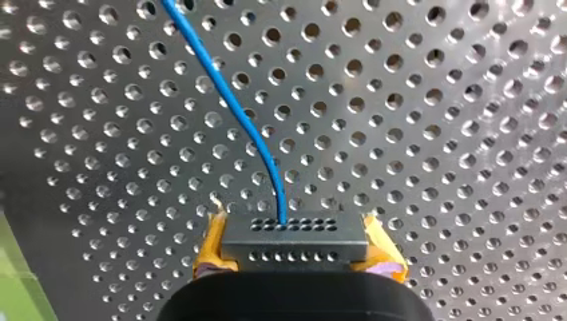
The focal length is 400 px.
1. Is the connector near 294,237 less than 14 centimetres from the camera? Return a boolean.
true
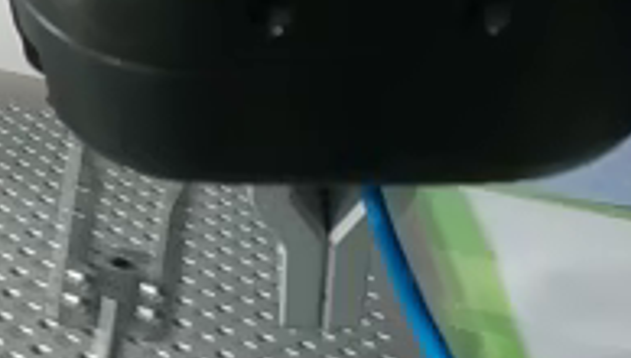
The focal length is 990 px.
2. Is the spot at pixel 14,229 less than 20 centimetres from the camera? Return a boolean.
false
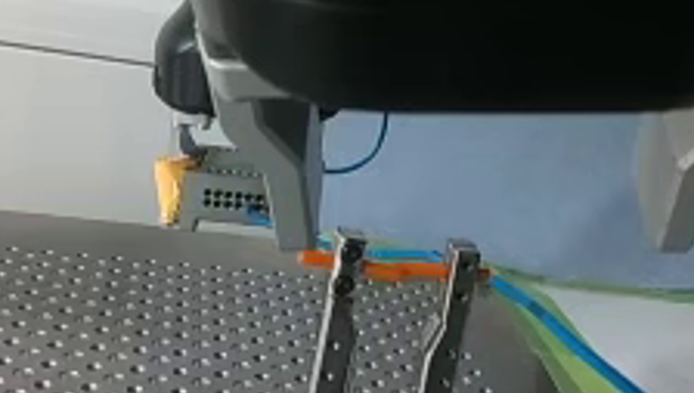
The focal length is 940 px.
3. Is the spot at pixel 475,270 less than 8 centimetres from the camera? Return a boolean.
false
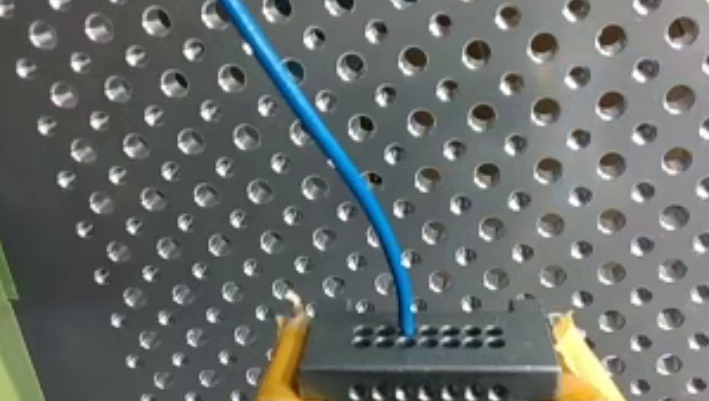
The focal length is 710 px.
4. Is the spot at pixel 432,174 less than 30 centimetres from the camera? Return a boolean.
true
